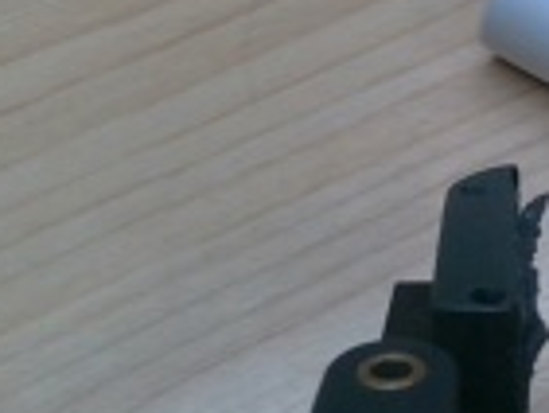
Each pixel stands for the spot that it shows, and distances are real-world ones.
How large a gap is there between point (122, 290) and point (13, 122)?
0.04 meters

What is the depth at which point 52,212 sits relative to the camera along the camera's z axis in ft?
0.53

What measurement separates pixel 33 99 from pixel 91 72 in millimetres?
11

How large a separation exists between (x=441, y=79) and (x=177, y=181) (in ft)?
0.17

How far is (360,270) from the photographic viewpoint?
148 mm

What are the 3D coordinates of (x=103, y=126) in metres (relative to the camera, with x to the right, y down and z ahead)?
(-0.030, -0.015, 0.169)

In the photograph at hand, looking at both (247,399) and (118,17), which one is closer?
(247,399)

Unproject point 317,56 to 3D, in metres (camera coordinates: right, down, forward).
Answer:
(0.009, -0.029, 0.169)

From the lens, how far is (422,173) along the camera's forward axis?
0.505 ft

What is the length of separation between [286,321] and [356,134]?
3.8 centimetres

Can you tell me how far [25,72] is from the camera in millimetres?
177

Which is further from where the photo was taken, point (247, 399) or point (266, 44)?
point (266, 44)

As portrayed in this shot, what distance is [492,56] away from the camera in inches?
6.40

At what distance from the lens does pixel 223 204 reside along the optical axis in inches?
6.20

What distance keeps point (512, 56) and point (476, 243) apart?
0.256ft

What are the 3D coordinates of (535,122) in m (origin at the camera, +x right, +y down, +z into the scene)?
(0.049, -0.016, 0.155)

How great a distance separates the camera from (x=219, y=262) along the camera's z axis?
0.501ft

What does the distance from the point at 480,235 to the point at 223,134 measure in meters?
0.09

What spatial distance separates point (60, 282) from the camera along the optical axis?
0.16 meters

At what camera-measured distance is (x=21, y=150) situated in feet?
0.56
